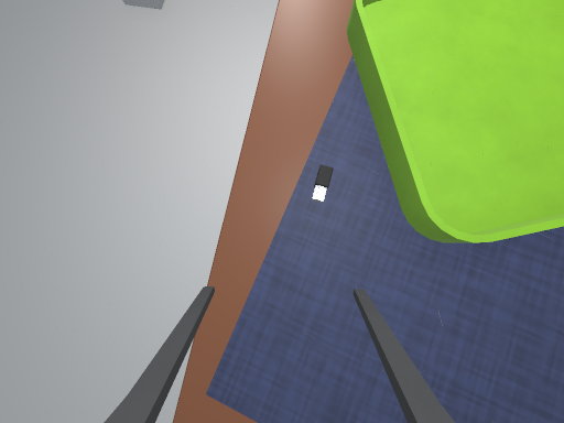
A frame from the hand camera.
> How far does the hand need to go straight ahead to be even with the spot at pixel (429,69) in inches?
6.6 inches
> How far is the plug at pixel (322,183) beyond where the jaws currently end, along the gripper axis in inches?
3.8 inches
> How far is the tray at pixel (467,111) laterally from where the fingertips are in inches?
7.8 inches right
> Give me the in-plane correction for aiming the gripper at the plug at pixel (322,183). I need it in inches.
1.5 inches right; 2.0 inches up
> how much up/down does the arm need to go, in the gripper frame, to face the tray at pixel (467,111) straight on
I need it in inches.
4.7 inches up
